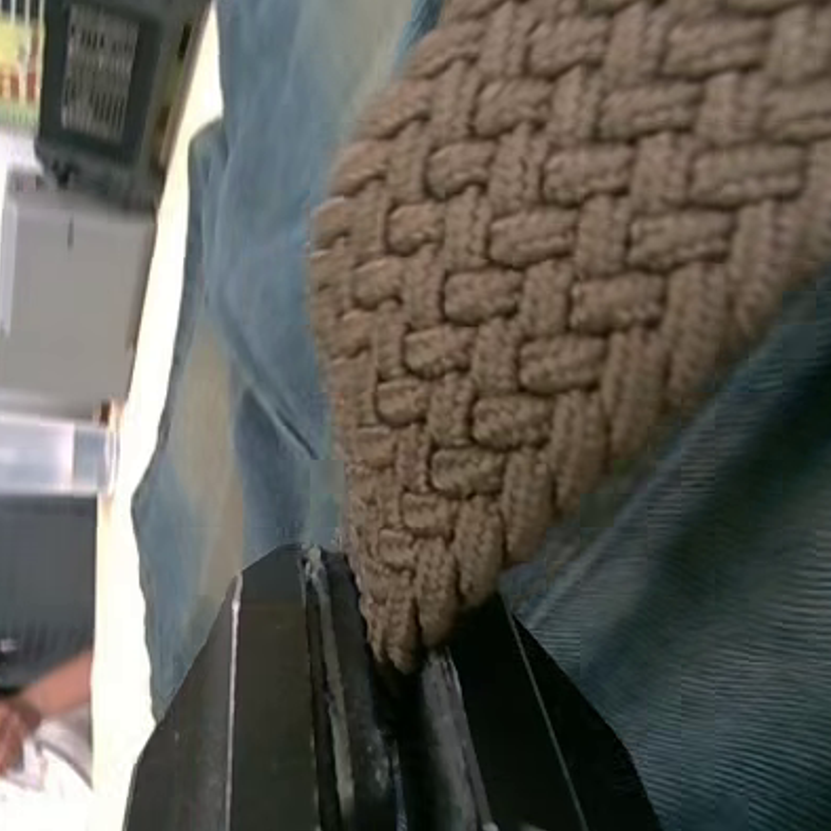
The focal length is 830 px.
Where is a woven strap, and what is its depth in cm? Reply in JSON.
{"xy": [574, 214], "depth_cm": 6.1}
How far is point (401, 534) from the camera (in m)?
0.067
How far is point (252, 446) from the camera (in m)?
0.324
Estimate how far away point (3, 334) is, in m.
0.788
